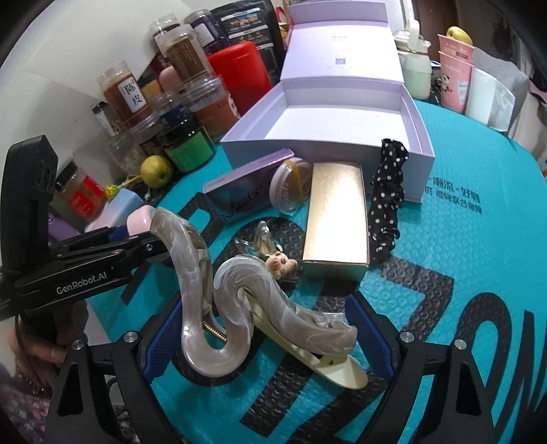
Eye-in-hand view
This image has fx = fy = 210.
need distance the black polka-dot scrunchie seen at 387,194 to the gold box seen at 337,211
In metres, please. Return JSON.
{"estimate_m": 0.043}
Teleop here, how wide is the gold box seen at 337,211 so I can set the jaws? In metres, please. Return JSON.
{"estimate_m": 0.044}
Between the cream hair clip seen at 328,365 and the small bear clip seen at 280,263, which is nearer the lens? Return JSON.
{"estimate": "cream hair clip"}
